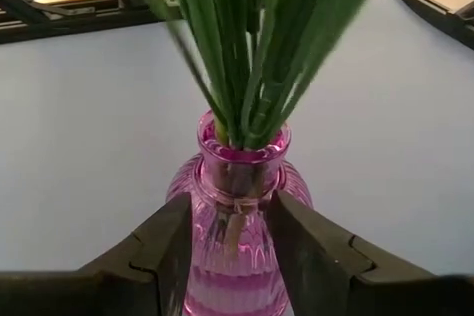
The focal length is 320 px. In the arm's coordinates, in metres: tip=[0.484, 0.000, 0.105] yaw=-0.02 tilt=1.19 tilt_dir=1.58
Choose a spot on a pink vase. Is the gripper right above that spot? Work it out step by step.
Pink vase: at (234, 261)
Going straight down, the gripper lands at: (233, 206)
Error right in the picture ~ 0.000 m
Error up in the picture ~ -0.005 m
Picture right, in the arm's axes = (cos(yaw), sin(yaw)) = (cos(-0.02), sin(-0.02)) = (1.000, -0.020)
Picture up, in the arm's axes = (-sin(yaw), cos(yaw)) = (0.020, 1.000)
Move = error right * picture right + error up * picture up = 0.000 * (1.000, -0.020) + (-0.005) * (0.020, 1.000) = (0.000, -0.005) m
Goal = tip + move = (0.484, 0.000) + (0.000, -0.005) = (0.484, -0.005) m
Length of the move = sqrt(0.000**2 + (-0.005)**2) = 0.005 m
Lined up (within 0.02 m)? 0.005 < 0.02, so yes
